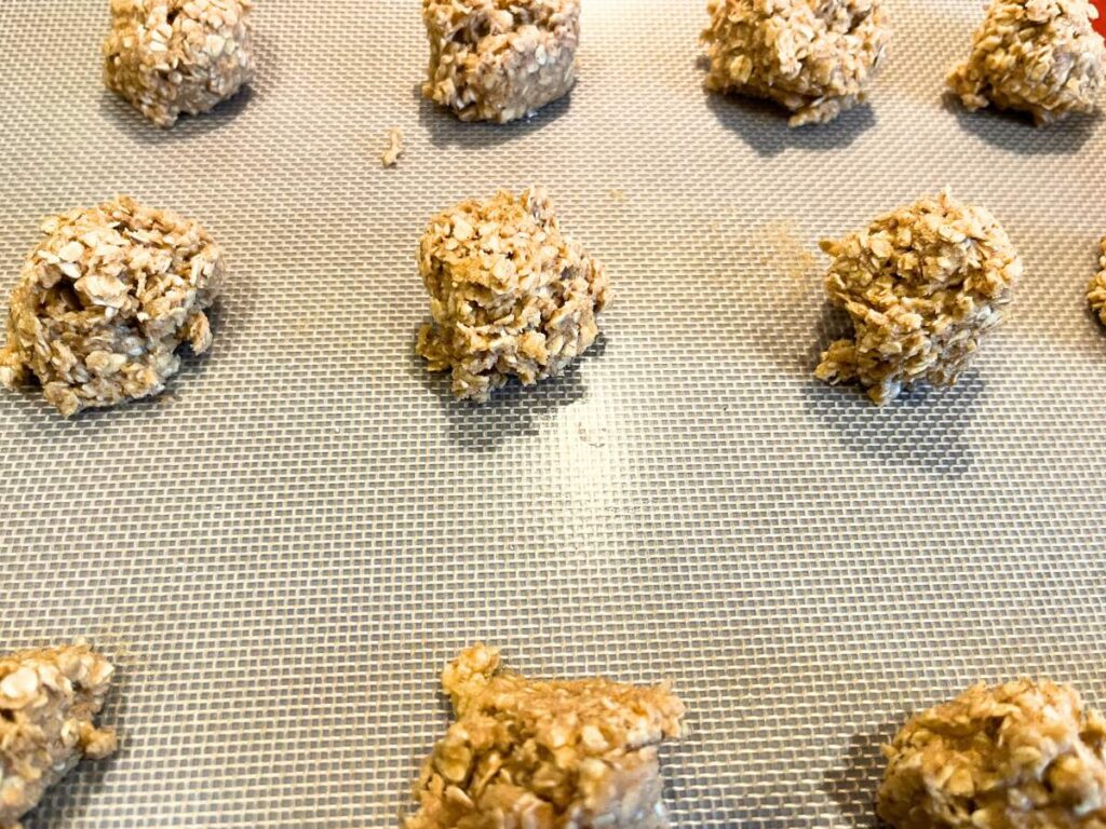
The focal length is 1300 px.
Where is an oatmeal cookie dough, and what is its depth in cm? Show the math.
Pixel: (917, 295)
Endpoints: (841, 381), (987, 214)
Size in the image = sqrt((987 - 841)**2 + (381 - 214)**2) = 222 px
Real size ~ 4.1 cm
Depth = focal length * real size / size in the image = 1300 * 4.1 / 222 = 24.0 cm
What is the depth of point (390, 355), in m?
0.26
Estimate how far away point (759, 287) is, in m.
0.27
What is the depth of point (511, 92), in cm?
27.4
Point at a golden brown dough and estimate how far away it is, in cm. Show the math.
Pixel: (506, 294)
Endpoints: (484, 401), (512, 194)
Size in the image = sqrt((512 - 484)**2 + (401 - 194)**2) = 209 px
Real size ~ 3.9 cm
Depth = focal length * real size / size in the image = 1300 * 3.9 / 209 = 24.3 cm
